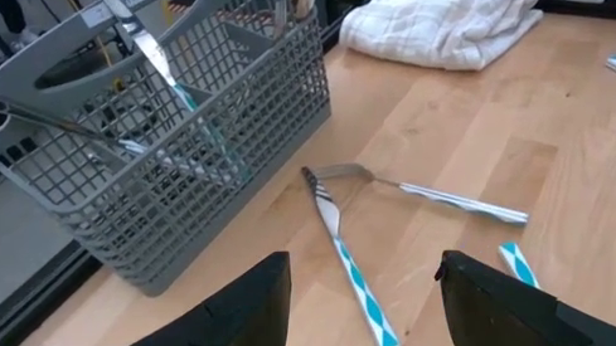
If the wrist turned the camera toward the basket @ (142, 205), would it be turning right or left?
Left.
Which border of the image, right or left, is farther from the basket @ (142, 205)?
Right.
